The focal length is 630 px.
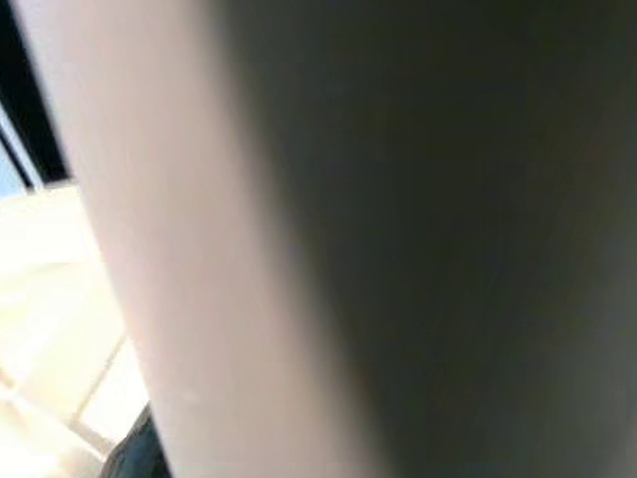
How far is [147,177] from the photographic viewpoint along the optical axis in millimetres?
50

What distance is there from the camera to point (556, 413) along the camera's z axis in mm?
51

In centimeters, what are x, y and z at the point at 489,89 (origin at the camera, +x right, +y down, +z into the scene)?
(1.1, -1.0, 4.1)

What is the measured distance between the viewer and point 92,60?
0.05 m

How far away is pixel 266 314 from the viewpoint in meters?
0.05

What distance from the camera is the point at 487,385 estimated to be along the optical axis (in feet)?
0.16

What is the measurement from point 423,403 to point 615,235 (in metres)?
0.02

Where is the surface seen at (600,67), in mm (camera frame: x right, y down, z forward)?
(19, -11, 42)

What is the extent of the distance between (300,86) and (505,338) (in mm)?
24

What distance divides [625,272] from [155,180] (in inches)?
1.44

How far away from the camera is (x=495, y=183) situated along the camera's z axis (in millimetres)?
43

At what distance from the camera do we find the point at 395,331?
0.05 m

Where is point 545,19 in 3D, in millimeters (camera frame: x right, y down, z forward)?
(15, -14, 40)

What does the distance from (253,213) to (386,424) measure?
2.0cm

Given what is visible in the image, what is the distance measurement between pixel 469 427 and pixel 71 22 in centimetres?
4.5

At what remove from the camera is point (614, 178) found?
44 mm

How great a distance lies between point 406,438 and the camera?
2.01 inches

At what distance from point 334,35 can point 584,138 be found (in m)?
0.02
